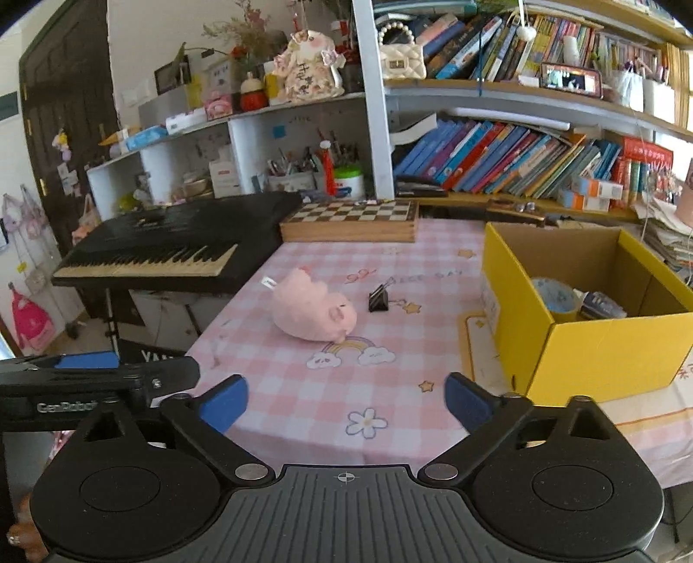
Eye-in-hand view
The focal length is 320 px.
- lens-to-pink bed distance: Not found
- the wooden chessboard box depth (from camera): 623 millimeters
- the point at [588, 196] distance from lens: 600 millimeters
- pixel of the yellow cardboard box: [597, 364]
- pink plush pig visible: Yep
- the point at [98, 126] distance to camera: 1035 millimeters
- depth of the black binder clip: 442 millimeters
